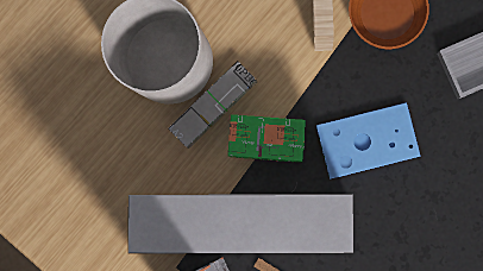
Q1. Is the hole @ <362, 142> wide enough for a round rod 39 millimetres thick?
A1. no

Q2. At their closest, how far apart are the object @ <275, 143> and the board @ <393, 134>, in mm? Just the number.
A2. 12

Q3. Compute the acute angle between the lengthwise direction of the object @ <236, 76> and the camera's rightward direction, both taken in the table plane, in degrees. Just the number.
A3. 44

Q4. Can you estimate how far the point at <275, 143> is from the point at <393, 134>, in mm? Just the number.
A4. 133

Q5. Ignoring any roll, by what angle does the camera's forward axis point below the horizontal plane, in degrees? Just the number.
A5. 84

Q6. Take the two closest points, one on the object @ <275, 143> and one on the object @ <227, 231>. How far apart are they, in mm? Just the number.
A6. 36

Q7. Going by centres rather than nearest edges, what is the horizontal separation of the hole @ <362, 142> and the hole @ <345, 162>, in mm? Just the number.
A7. 29

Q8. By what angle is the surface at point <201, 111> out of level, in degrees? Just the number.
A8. 0

